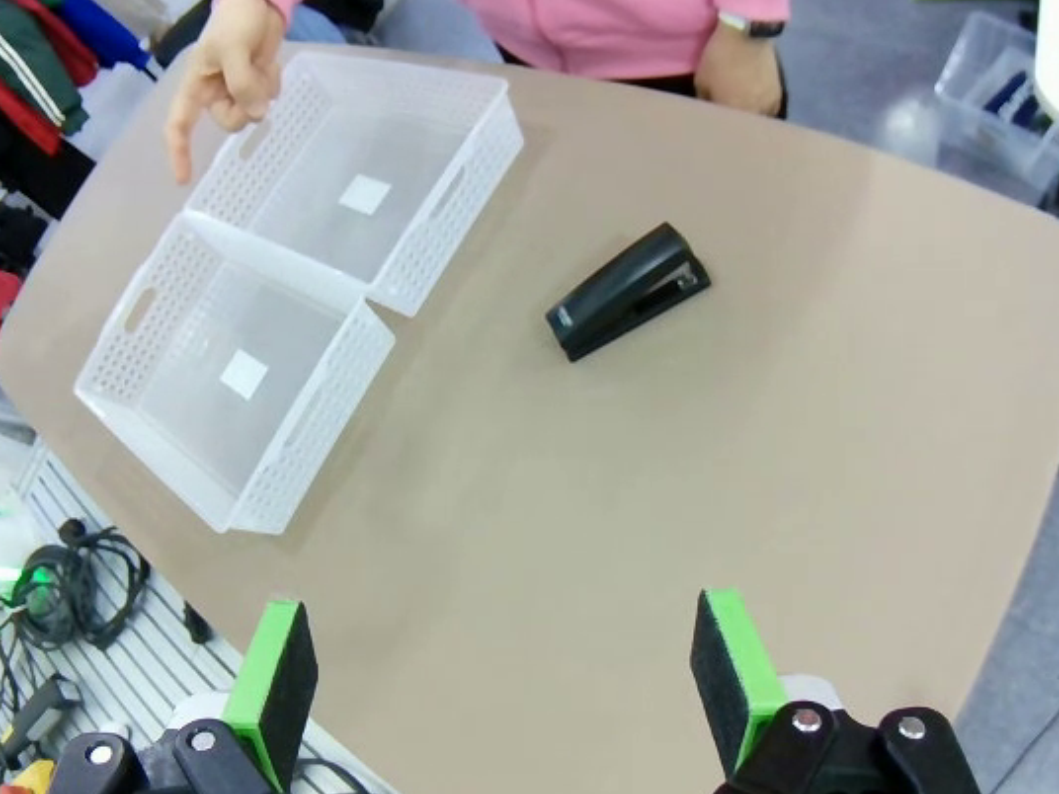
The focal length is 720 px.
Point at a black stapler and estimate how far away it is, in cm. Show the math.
Pixel: (656, 275)
Edges: (554, 330), (690, 252)
Span in the image = sqrt((690 - 554)^2 + (330 - 252)^2) = 157 px
Real span ≈ 10.8 cm
Depth = focal length * real span / span in the image = 720 * 10.8 / 157 = 49.5 cm
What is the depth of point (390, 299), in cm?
55.7
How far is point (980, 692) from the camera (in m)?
1.057
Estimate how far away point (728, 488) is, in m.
0.452
